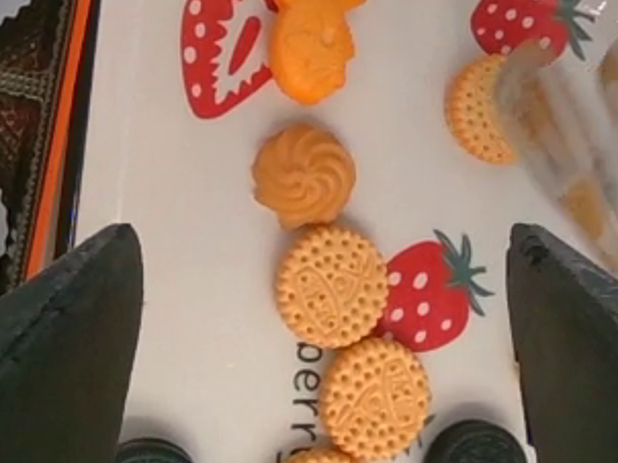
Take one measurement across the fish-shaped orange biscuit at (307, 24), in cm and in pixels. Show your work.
Physical size: about 3.0 cm
Edge pixels: (276, 24), (349, 26)
Size in the image = sqrt((349 - 276)^2 + (26 - 24)^2) = 73 px
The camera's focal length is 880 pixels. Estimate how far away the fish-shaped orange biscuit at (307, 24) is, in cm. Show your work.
Depth = focal length * physical size / size in the image = 880 * 3.0 / 73 = 36.2 cm
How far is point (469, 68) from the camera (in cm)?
38.3
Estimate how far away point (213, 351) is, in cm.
34.1
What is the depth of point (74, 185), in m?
0.321
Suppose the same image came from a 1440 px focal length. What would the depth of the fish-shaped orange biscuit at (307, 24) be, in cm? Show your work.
Depth = focal length * physical size / size in the image = 1440 * 3.0 / 73 = 59.2 cm
